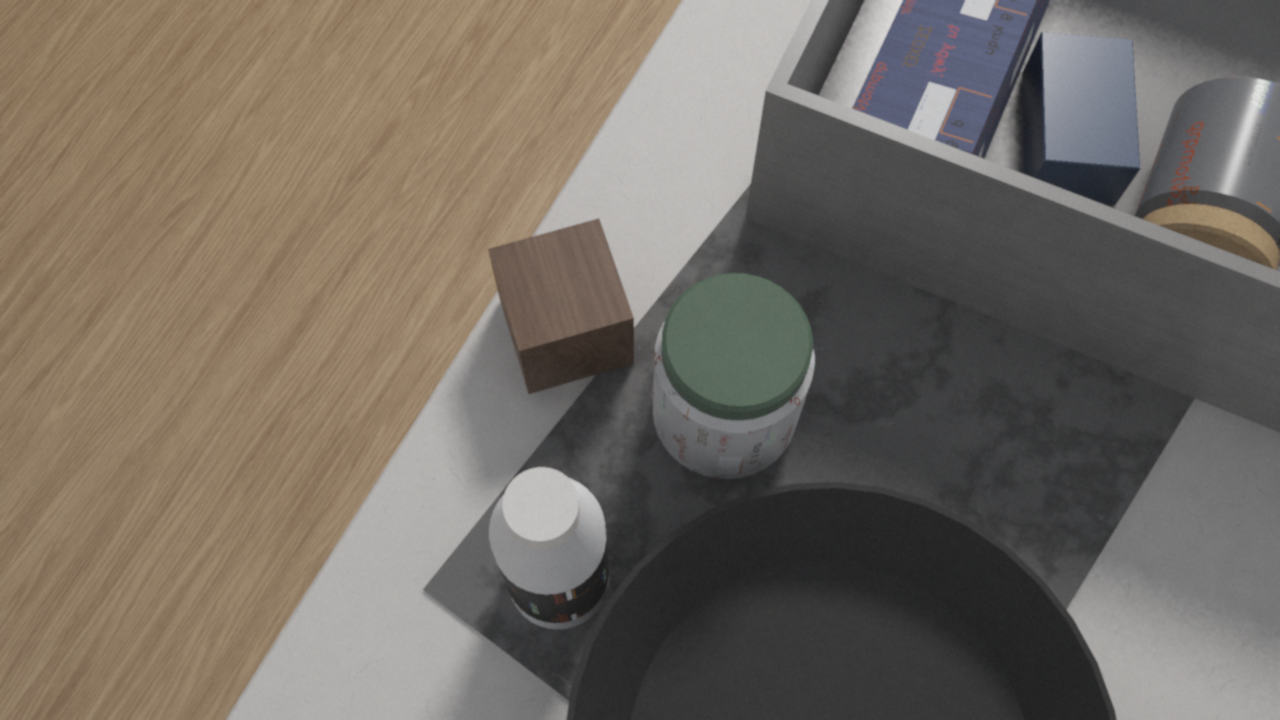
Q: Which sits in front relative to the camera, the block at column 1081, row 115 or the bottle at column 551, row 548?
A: The bottle.
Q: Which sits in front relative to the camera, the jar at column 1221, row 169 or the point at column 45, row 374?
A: The jar at column 1221, row 169.
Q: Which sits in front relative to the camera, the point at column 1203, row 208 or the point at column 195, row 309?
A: The point at column 1203, row 208.
